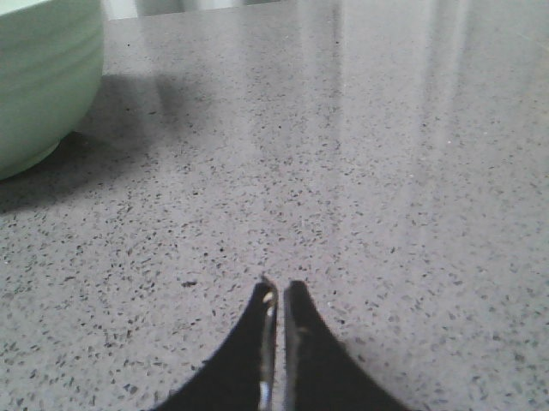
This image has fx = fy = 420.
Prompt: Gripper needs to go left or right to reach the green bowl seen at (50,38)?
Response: Left.

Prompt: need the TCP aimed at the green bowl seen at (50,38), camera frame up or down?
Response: Up.

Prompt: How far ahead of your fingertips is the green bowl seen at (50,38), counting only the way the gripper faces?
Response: Roughly 0.120 m.

